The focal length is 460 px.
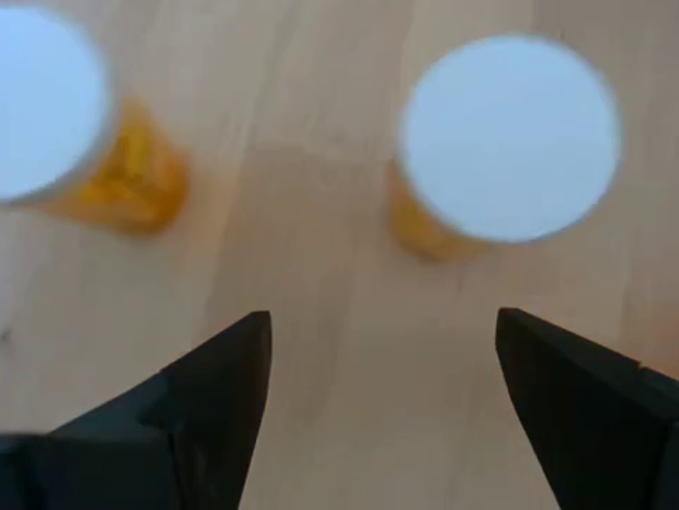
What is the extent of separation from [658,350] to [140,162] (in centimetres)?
17.8

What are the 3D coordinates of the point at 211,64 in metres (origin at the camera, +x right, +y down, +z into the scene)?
(-0.046, -0.068, 0.165)

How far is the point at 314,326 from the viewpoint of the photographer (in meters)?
0.154

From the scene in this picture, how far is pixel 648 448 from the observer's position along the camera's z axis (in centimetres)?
6.1

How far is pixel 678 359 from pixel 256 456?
5.84 inches

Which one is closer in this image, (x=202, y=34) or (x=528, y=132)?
(x=528, y=132)

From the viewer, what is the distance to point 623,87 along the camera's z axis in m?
0.168

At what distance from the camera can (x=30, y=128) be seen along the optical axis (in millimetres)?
97

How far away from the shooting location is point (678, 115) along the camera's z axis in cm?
16.7

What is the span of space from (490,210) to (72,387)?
139 mm

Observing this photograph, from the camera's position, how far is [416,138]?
9.3 centimetres

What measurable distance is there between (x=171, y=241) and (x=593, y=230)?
0.147 metres

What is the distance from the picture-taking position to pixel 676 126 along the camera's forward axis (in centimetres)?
16.6

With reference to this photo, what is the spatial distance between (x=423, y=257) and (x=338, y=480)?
0.079 m

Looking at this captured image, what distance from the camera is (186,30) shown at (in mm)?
167

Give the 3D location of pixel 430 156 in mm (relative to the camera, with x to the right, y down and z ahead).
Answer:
(18, -20, 93)

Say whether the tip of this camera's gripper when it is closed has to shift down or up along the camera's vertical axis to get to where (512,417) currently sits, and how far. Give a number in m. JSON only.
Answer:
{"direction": "down", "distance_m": 0.036}

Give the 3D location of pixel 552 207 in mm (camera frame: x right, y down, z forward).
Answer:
(44, -10, 93)

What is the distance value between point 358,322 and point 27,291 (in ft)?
0.362

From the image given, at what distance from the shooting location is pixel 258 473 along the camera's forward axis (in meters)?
0.147

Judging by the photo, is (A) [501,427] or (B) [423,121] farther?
(A) [501,427]

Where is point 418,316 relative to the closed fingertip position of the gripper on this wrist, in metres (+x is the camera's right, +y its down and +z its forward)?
(0.014, 0.002, 0.047)

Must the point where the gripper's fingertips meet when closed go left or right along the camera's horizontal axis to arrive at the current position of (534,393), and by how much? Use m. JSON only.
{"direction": "right", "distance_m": 0.026}

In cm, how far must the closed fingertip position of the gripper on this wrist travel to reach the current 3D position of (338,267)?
5.2

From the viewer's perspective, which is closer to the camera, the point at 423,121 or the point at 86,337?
the point at 423,121
